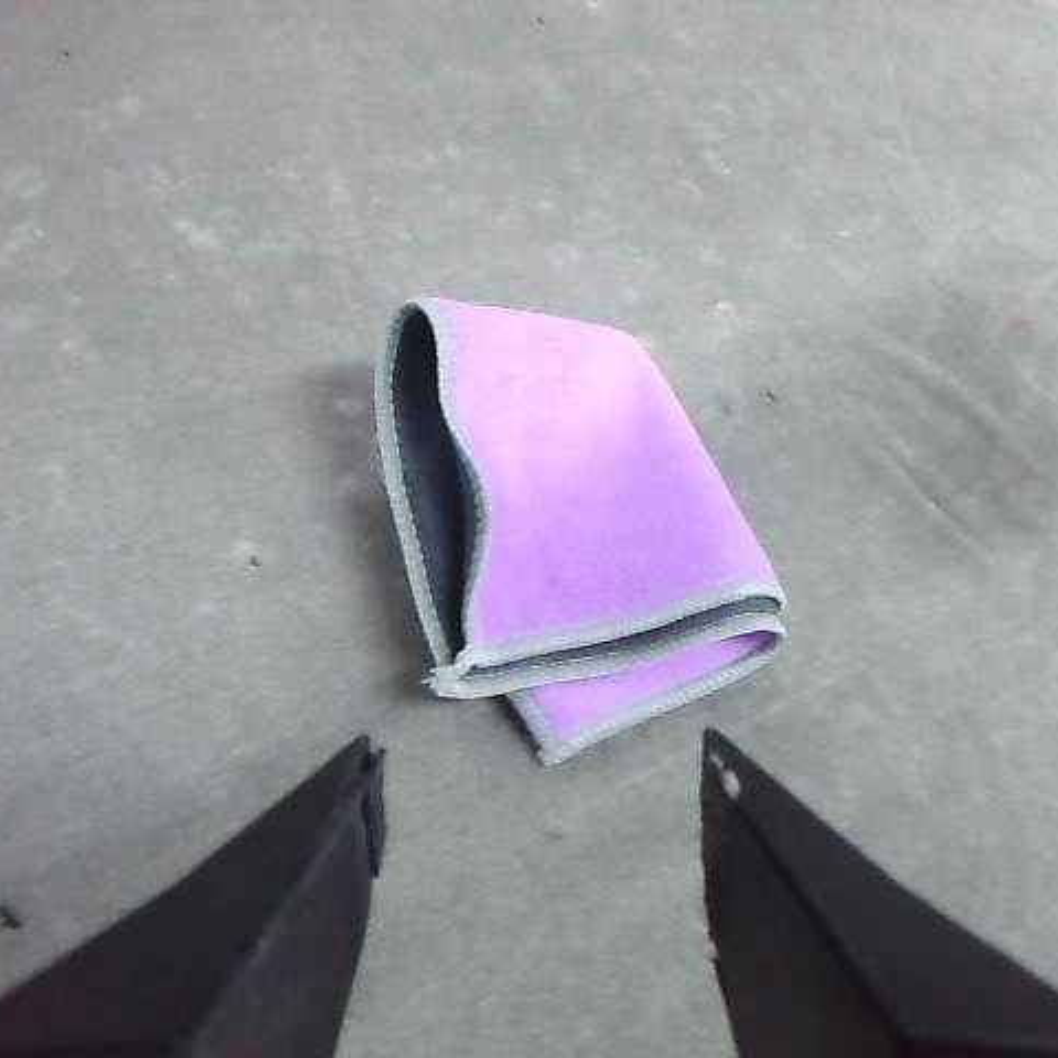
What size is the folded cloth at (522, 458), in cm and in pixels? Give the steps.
Real span ≈ 14.8 cm
Endpoints: (450, 299), (641, 721)
Span in pixels = √((641 − 450)² + (721 − 299)²) = 463 px
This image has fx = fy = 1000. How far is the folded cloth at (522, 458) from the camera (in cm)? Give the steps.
Distance = focal length × real span / span in pixels = 1000 × 14.8 / 463 = 32.0 cm
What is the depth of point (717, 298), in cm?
43.1
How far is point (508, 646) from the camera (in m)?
0.294
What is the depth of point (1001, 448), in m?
0.430
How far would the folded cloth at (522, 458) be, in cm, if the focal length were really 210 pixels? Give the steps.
Distance = focal length × real span / span in pixels = 210 × 14.8 / 463 = 6.7 cm
